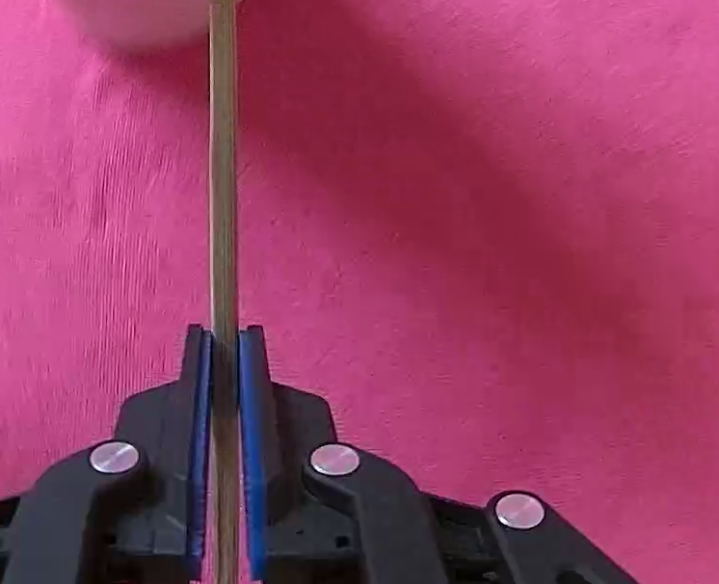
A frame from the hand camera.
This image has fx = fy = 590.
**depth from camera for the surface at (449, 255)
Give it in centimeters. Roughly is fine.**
17 cm.

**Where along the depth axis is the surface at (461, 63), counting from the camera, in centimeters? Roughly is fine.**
18 cm.

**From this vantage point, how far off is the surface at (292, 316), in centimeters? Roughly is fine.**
17 cm.

